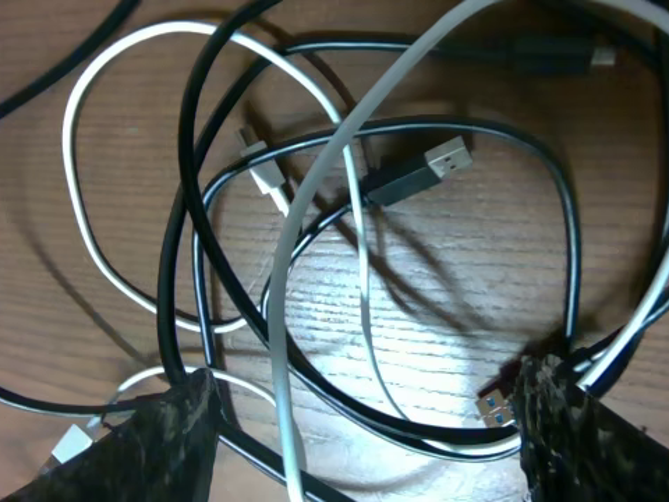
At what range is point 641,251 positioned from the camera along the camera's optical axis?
13.8 centimetres

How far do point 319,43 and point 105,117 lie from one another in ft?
0.302

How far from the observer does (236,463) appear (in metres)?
0.210

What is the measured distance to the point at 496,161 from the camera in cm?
14.3

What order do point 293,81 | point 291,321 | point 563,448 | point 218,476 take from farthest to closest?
1. point 218,476
2. point 291,321
3. point 293,81
4. point 563,448

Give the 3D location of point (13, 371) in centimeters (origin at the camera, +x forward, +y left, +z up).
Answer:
(23.4, 16.1, -6.1)

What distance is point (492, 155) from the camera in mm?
143

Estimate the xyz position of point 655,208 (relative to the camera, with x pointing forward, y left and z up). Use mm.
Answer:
(133, -99, 13)

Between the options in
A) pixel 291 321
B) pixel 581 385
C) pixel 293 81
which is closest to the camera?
pixel 581 385

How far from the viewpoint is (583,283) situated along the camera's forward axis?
0.146 m

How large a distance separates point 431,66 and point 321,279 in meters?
0.084

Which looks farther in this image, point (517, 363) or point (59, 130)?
point (59, 130)

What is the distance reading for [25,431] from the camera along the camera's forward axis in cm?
24.5

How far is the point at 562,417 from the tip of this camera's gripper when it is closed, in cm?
4.0

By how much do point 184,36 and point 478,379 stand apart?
0.535ft

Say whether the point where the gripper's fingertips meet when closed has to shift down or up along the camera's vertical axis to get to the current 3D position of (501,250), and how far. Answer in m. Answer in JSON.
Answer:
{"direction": "up", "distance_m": 0.035}

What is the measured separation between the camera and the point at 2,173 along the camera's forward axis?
0.201m

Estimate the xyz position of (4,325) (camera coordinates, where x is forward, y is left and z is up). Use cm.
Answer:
(22.6, 16.0, -3.6)

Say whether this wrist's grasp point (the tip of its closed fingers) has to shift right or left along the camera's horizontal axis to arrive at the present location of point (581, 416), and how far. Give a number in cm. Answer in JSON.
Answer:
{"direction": "right", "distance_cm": 3.4}

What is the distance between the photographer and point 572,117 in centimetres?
13.3

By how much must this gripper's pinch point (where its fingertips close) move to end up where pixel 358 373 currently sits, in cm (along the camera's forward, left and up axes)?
(8.4, -0.5, -1.4)

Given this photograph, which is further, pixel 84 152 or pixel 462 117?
pixel 84 152

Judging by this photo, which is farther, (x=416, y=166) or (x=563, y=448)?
(x=416, y=166)

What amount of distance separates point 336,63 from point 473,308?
0.316 feet

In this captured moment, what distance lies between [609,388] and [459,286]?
0.057 m

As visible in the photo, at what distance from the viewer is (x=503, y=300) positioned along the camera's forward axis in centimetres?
15.4

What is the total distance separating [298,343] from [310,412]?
31mm
